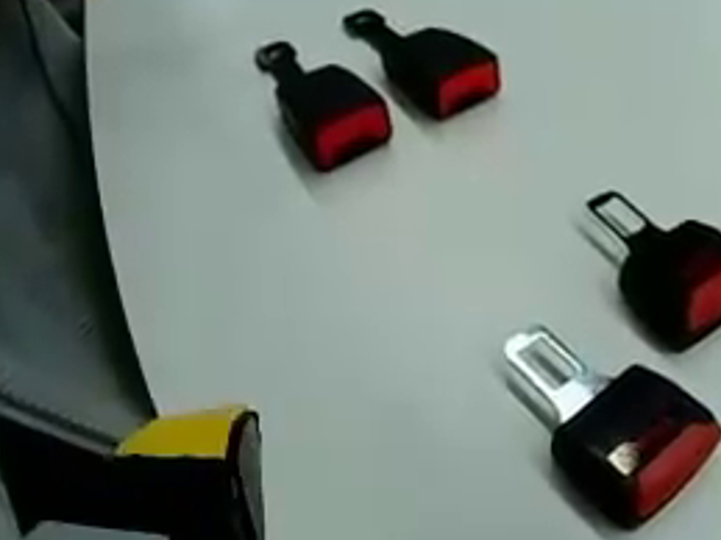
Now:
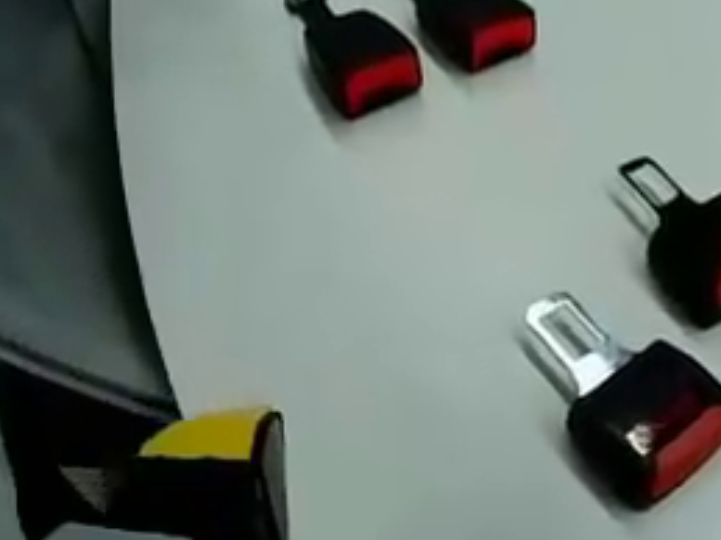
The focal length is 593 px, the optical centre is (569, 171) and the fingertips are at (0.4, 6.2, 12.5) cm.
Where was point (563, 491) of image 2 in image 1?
[551, 515]
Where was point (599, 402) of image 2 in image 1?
[581, 427]
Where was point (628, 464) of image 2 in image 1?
[612, 485]
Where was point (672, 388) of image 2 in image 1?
[651, 409]
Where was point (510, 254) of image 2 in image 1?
[485, 293]
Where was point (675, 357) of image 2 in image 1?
[652, 380]
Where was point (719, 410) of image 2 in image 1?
[699, 428]
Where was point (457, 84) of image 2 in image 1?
[426, 132]
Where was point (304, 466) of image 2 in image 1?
[287, 490]
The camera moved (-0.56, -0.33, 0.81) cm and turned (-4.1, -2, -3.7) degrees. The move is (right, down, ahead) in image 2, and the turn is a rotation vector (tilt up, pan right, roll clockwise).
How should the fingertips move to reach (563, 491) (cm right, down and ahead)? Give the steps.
In image 1: (551, 515)
Lens distortion: too large to triangulate
Depth ≈ 19.7 cm
Right of the camera ≈ -0.2 cm
Down from the camera ≈ 11.9 cm
From the fingertips = (right, down, depth) - fingertips = (-0.2, 11.9, 19.7) - (0.4, 6.2, 12.5) = (-0.6, 5.7, 7.2) cm
Between the fingers? no
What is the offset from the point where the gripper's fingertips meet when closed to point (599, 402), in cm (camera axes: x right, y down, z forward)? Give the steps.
In image 1: (581, 427)
Lens distortion: too large to triangulate
Depth ≈ 19.9 cm
Right of the camera ≈ 1.1 cm
Down from the camera ≈ 8.2 cm
From the fingertips = (right, down, depth) - fingertips = (1.1, 8.2, 19.9) - (0.4, 6.2, 12.5) = (0.7, 2.0, 7.4) cm
Between the fingers? no
